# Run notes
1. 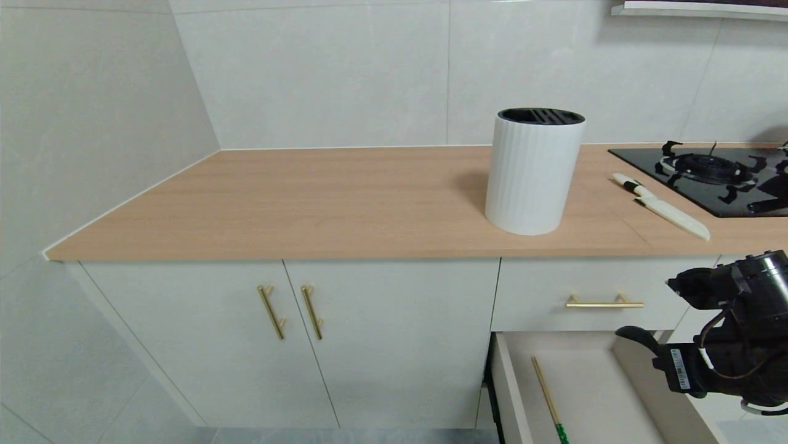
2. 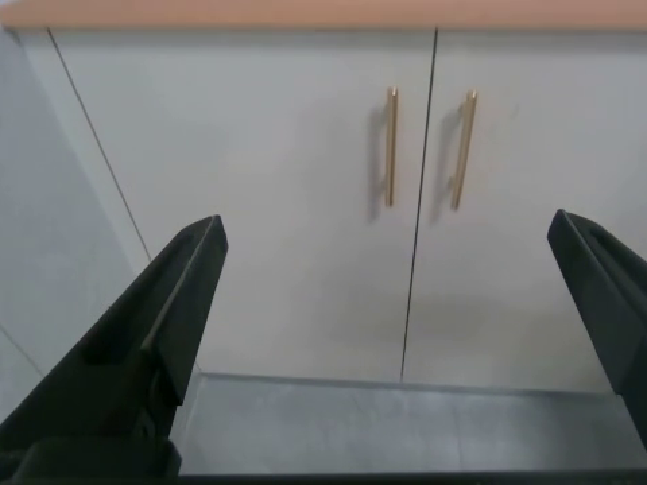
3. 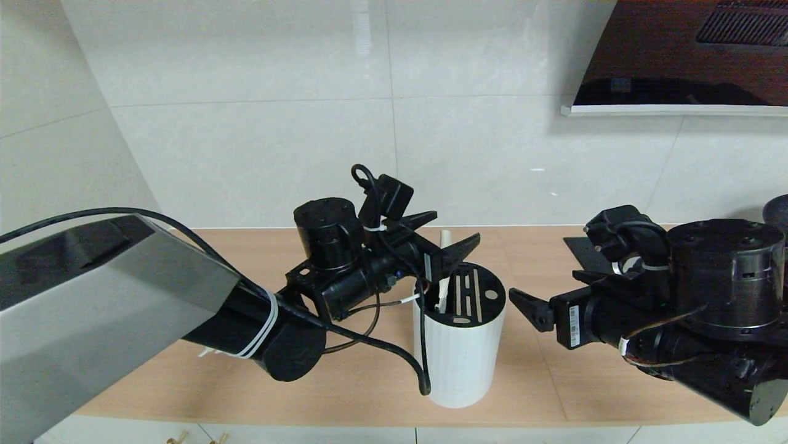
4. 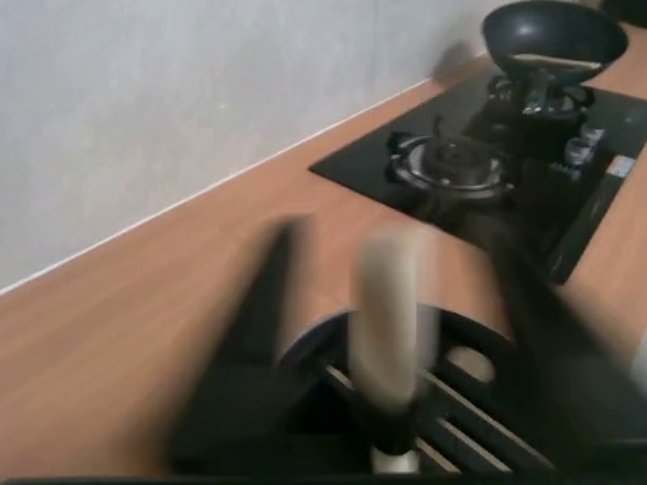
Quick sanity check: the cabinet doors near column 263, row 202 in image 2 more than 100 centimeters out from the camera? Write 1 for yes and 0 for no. 0
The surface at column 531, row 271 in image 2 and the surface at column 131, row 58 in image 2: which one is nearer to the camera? The surface at column 131, row 58 in image 2.
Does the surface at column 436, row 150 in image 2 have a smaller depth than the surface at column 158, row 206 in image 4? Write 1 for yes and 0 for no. 1
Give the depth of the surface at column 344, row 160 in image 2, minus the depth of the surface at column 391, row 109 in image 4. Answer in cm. -37.4 centimeters.
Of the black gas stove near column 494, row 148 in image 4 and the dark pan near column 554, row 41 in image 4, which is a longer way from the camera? The dark pan.
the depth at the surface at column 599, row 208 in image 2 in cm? 54.0 centimeters.
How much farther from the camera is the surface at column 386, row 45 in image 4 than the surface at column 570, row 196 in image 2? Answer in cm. 35.7 centimeters.
